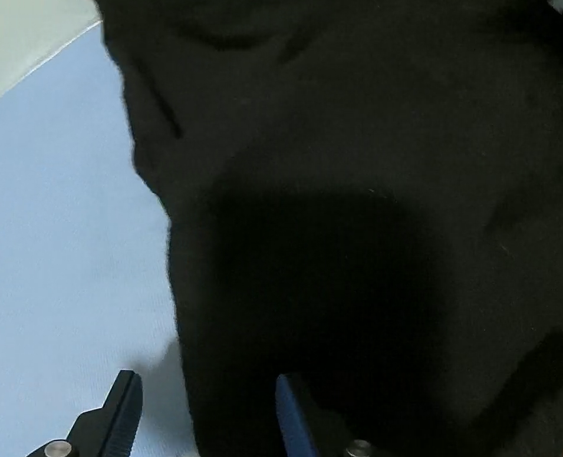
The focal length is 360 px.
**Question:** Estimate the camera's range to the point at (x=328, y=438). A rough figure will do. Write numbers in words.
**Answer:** sixty-nine millimetres

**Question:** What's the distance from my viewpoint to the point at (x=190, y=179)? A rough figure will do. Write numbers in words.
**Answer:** one hundred forty-one millimetres

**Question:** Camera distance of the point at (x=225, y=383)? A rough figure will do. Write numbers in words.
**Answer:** one hundred ten millimetres

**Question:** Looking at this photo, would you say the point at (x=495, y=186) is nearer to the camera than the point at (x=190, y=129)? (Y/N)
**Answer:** Y

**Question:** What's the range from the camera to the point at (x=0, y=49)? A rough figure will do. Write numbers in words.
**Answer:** two hundred nineteen millimetres

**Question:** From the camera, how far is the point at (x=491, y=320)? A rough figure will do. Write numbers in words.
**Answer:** ninety-seven millimetres

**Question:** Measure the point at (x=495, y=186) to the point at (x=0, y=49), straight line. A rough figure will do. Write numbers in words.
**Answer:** three hundred fifty-nine millimetres

